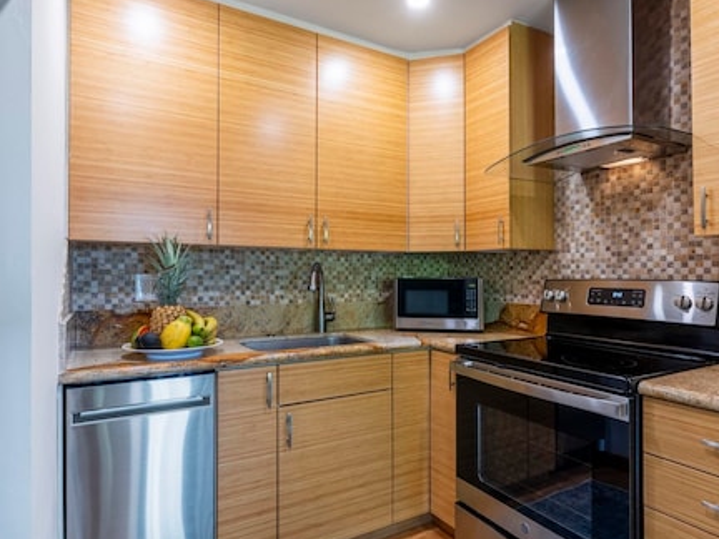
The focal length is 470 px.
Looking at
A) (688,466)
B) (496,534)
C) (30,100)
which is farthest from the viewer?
(496,534)

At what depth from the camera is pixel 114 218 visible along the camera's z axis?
1.86 meters

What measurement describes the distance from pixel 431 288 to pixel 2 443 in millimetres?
1976

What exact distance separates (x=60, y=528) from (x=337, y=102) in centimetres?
202

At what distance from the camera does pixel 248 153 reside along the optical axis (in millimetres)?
2116

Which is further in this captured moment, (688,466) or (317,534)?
(317,534)

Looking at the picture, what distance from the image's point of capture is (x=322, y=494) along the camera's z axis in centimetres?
194

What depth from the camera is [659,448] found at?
1.30 meters

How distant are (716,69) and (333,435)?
188 cm

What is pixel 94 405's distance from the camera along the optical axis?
157cm

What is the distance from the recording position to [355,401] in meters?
2.01

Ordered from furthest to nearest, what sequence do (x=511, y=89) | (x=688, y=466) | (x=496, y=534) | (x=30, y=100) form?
(x=511, y=89), (x=496, y=534), (x=688, y=466), (x=30, y=100)

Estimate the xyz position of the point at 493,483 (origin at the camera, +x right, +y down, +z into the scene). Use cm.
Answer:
(53, 84, 182)

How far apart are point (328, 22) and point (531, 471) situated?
2.14m

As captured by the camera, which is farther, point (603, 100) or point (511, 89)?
point (511, 89)

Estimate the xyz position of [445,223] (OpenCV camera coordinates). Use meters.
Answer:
(0.46, -0.24, 2.48)

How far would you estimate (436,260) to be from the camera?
9.63ft

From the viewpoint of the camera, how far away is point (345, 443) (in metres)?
1.99

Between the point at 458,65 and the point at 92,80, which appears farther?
the point at 458,65

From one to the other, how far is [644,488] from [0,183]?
1691 mm

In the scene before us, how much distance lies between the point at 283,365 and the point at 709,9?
1.90 meters

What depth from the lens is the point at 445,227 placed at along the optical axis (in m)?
2.48

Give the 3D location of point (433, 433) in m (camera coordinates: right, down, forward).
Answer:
(0.35, 0.77, 2.17)
